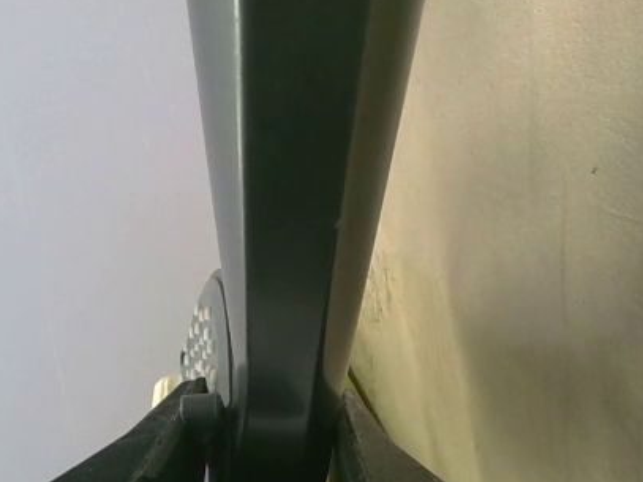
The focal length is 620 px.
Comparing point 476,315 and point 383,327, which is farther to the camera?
point 383,327

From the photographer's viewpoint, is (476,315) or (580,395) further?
(476,315)

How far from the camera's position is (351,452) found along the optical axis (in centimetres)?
9.8

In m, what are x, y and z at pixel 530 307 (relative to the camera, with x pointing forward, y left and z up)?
(0.180, -0.061, -0.019)

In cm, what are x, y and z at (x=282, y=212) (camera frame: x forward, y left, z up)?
(7.6, 0.5, 0.3)

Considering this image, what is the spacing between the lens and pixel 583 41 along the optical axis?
144mm

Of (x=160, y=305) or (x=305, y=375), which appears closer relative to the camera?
(x=305, y=375)

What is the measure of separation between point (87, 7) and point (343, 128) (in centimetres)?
66.3

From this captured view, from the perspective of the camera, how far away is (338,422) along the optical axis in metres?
0.113

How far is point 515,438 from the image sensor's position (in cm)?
19.9

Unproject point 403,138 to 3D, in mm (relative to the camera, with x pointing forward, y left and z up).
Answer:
(250, -32, 40)

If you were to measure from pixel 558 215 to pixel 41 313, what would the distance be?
578 mm

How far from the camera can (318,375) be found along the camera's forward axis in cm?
9.4

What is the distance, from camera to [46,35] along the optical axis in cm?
63.3

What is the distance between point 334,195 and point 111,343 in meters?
0.609

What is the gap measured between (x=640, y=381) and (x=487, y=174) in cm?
7.7

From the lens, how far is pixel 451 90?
0.206 metres

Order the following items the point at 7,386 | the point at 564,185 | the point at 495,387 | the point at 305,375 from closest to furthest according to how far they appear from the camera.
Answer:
the point at 305,375 → the point at 564,185 → the point at 495,387 → the point at 7,386

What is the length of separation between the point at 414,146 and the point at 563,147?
0.292 ft

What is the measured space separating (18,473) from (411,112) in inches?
22.72

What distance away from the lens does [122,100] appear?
2.119 feet

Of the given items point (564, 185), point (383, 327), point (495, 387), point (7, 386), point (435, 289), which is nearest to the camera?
point (564, 185)

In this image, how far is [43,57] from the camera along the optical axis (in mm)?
631
